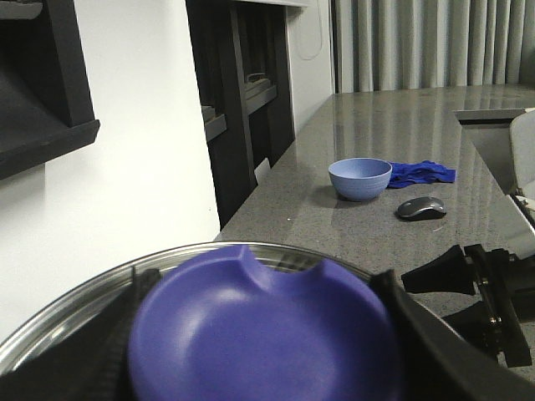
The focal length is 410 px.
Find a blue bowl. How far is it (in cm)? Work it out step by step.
Pixel: (359, 179)
Edges: (330, 179), (389, 179)
Size in the image = 389 − 330 = 59 px
Actual size ≈ 12.8 cm
Depth = focal length × actual size / size in the image = 410 × 12.8 / 59 = 88.9 cm
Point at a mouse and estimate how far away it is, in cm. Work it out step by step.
Pixel: (426, 208)
Edges: (420, 197), (422, 219)
Size in the image = √((422 − 420)² + (219 − 197)²) = 22 px
Actual size ≈ 4.4 cm
Depth = focal length × actual size / size in the image = 410 × 4.4 / 22 = 82.0 cm
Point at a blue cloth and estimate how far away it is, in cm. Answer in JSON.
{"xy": [428, 171], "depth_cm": 102.0}
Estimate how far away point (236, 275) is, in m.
0.09
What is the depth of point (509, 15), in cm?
211.8
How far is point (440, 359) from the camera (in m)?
0.07
